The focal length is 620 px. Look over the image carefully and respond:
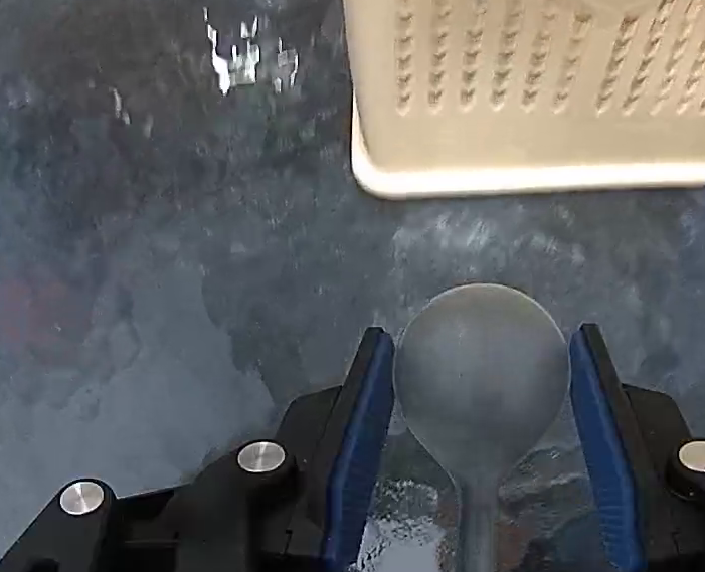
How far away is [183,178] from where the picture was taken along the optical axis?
8.27 inches

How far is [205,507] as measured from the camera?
78 mm

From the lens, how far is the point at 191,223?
0.200 m

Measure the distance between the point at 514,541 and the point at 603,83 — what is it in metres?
0.126

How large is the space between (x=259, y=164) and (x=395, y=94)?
2.64 inches

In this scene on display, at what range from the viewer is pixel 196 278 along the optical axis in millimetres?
190

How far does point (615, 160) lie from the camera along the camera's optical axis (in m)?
0.184

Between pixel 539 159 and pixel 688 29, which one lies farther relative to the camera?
pixel 539 159

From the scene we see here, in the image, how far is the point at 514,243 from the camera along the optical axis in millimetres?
187

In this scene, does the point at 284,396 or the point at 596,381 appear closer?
the point at 596,381

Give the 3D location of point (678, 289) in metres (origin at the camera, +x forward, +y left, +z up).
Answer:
(0.174, -0.101, -0.003)

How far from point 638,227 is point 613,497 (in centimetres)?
13.1

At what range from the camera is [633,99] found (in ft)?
0.522

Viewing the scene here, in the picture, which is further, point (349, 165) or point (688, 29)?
point (349, 165)

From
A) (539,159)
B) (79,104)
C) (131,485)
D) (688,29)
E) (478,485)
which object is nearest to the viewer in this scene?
(478,485)

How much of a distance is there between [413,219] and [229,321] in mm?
66

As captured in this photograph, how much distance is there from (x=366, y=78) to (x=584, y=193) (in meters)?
0.086

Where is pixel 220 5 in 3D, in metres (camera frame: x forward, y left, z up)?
(0.259, 0.065, 0.124)

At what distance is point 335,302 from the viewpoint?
183 millimetres

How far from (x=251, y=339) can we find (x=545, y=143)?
106 mm

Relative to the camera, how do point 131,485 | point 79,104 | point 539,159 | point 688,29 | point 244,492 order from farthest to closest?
point 79,104 → point 539,159 → point 131,485 → point 688,29 → point 244,492

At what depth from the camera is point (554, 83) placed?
0.153 m

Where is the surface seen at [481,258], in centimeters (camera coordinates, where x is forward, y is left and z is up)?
(18.6, -3.9, 0.8)
